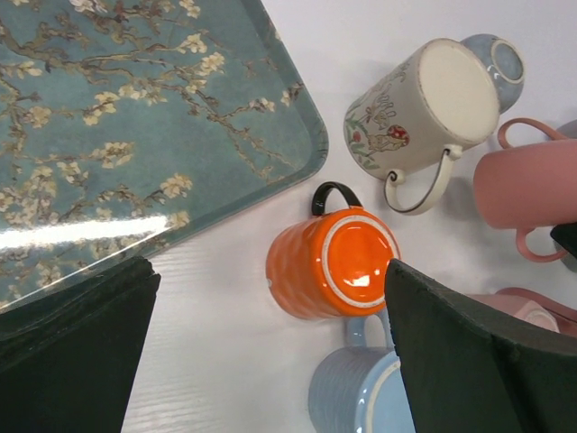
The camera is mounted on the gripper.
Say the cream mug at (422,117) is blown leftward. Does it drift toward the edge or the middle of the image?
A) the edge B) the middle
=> B
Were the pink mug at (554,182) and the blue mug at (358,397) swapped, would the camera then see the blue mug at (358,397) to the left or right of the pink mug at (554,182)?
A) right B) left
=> A
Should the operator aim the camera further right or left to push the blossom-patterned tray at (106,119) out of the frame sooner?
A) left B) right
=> B
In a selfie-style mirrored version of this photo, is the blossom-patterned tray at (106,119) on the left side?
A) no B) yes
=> A
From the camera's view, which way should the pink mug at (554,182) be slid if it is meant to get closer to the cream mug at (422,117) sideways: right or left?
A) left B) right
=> A
